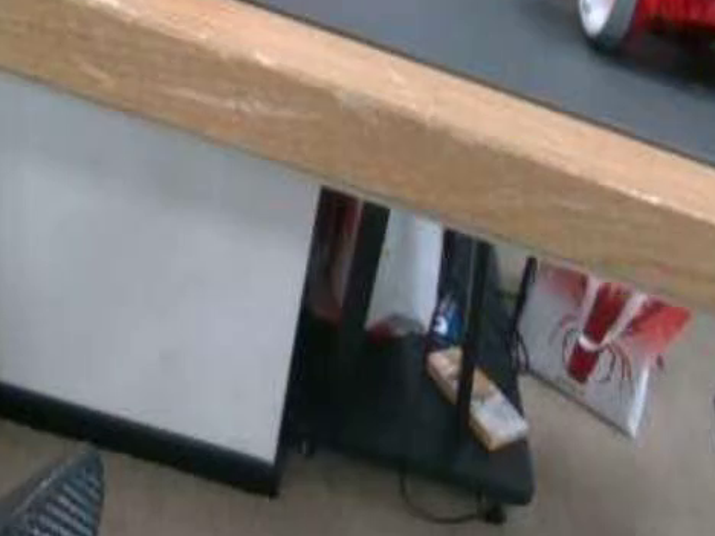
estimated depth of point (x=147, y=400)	1053 millimeters
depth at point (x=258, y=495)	1094 millimeters
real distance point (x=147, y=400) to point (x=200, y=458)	101 millimeters
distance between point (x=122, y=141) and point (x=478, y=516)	697 millimeters
